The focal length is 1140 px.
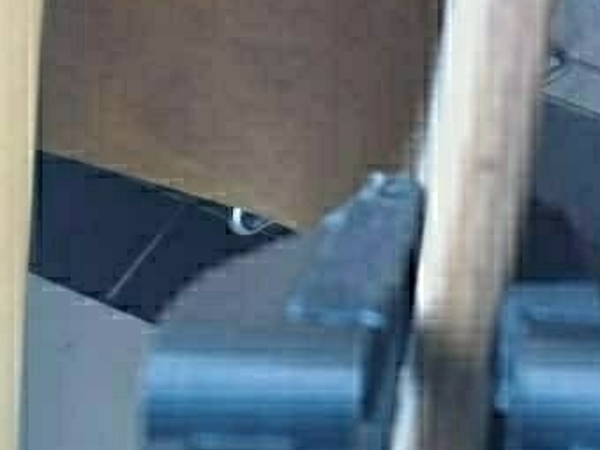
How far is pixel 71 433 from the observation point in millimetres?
890

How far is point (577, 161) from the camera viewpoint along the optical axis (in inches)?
36.59

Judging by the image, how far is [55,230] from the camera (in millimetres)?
1031

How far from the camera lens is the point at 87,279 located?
1.001m

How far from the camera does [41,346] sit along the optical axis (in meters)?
0.936

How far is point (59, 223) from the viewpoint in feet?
3.400

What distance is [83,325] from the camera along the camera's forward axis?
3.157ft

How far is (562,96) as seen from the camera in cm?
90.1
